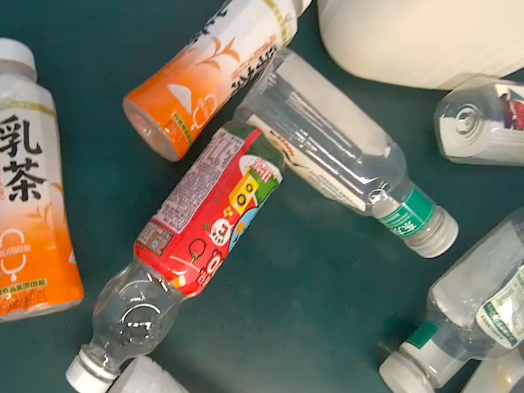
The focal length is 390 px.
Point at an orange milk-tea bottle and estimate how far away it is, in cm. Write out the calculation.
Pixel: (9, 108)
Endpoints: (3, 38), (37, 315)
Size in pixels = √((37 - 3)² + (315 - 38)²) = 279 px
Actual size ≈ 18.3 cm
Distance = focal length × actual size / size in pixels = 390 × 18.3 / 279 = 25.6 cm
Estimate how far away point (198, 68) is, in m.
0.290
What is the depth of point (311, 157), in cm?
29.5
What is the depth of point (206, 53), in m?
0.293
